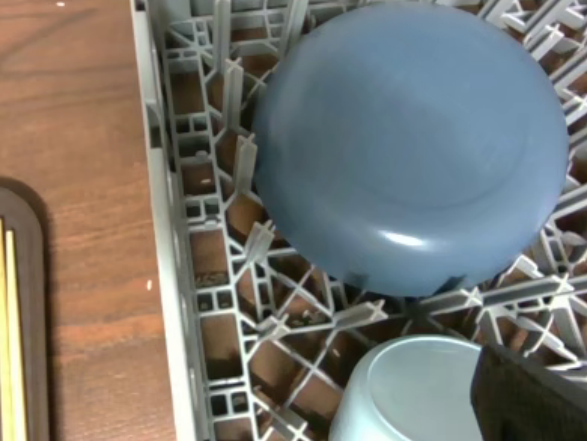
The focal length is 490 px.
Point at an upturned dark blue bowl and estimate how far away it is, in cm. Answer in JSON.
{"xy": [410, 145], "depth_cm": 27.8}
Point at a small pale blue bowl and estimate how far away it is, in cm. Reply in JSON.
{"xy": [410, 411], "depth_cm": 23.4}
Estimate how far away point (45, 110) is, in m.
0.394
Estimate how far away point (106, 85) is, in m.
0.402
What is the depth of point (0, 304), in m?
0.343
